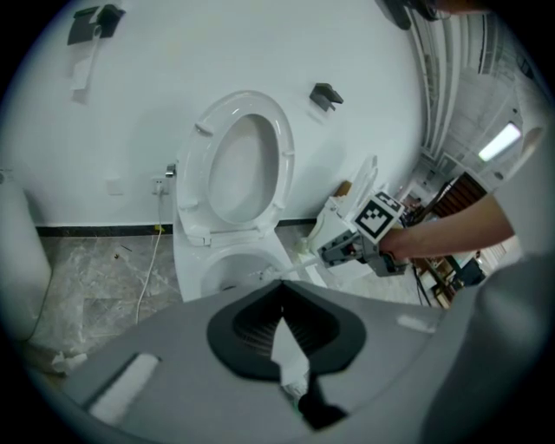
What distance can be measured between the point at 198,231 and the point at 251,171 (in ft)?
0.818

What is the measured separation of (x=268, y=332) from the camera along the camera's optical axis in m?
0.083

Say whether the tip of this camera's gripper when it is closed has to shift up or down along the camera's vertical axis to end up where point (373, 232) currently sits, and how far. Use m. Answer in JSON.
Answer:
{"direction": "up", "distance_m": 0.026}

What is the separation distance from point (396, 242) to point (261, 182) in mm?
400

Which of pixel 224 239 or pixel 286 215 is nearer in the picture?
pixel 224 239

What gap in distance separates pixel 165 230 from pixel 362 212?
983 millimetres

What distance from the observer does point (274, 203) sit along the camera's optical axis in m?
0.455

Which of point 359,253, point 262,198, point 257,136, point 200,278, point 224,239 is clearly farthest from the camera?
point 262,198

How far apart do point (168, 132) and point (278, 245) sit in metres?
0.680

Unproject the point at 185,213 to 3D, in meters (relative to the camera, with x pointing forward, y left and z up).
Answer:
(0.295, 0.238, 0.009)

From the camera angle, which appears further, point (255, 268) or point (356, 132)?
point (356, 132)

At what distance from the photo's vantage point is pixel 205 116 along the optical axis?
0.743 ft

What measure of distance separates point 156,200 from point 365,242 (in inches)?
35.04

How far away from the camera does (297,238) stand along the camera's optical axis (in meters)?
1.249

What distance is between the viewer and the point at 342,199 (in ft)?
3.420

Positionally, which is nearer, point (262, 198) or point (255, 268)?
point (262, 198)

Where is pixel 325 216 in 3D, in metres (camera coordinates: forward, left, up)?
(1.016, -0.387, 0.008)

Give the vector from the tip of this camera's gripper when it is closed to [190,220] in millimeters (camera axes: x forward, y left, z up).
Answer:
(205, 245, 44)

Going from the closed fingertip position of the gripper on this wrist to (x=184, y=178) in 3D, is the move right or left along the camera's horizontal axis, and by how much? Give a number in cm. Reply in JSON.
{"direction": "left", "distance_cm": 22.5}

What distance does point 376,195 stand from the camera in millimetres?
204

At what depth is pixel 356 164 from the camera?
4.033 feet

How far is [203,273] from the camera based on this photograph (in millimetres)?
319

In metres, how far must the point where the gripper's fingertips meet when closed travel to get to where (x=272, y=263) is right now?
0.379

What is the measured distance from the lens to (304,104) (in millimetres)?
593

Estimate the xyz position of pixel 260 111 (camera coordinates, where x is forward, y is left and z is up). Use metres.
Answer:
(0.283, 0.045, 0.276)

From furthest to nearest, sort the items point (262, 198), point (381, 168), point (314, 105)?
point (381, 168) > point (314, 105) > point (262, 198)

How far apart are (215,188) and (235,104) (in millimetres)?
234
